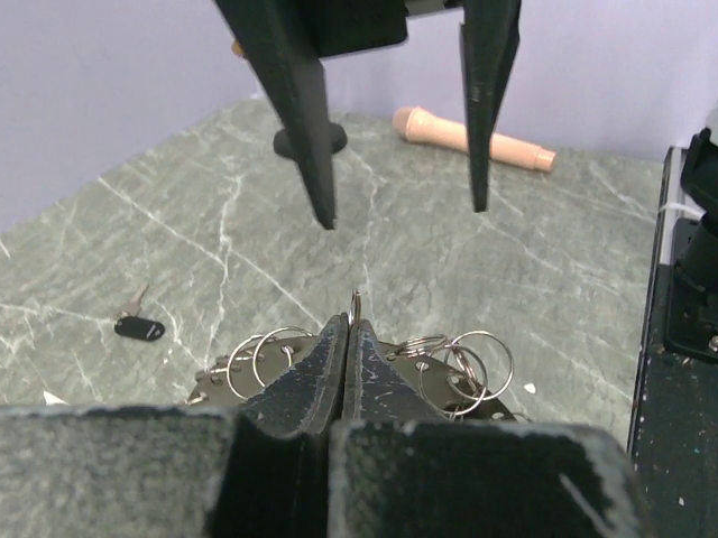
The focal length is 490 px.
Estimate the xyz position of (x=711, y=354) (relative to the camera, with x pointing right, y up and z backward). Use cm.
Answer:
(28.0, -6.8, -37.3)

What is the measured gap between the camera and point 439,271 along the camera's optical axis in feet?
1.603

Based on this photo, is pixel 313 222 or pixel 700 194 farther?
pixel 313 222

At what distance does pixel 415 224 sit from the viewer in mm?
554

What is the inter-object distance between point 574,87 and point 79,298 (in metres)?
0.667

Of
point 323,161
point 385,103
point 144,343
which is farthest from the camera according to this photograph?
point 385,103

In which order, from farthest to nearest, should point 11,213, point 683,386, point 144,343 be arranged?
point 11,213 → point 144,343 → point 683,386

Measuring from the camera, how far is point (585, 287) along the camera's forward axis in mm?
454

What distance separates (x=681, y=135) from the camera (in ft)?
2.074

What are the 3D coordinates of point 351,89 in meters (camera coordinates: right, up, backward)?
(-0.012, 0.307, -0.828)

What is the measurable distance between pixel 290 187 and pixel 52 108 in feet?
1.037

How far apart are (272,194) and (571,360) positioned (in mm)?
409

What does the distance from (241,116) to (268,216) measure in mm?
329

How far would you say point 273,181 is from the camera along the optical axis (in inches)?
25.68

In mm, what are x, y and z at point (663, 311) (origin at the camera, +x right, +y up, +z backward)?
(271, -37, -420)

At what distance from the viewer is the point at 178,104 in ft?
2.590

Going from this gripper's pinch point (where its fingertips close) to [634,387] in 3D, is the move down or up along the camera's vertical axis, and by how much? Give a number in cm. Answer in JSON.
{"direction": "down", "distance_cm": 7.4}

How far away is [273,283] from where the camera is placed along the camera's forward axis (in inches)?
19.41

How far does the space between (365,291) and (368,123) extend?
0.396 m

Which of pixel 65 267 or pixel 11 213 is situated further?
pixel 11 213

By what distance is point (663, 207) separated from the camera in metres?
0.545

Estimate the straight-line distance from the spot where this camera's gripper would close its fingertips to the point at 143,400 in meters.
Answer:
0.311

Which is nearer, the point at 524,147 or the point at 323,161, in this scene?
the point at 323,161

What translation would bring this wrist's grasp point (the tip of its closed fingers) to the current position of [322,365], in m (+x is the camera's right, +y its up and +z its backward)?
(-0.006, -0.002, 0.047)

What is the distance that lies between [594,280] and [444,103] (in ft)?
1.364

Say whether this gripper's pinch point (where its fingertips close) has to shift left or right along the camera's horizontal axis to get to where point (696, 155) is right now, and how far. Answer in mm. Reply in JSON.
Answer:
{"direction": "right", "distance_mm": 267}

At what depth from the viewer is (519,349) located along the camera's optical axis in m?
0.405
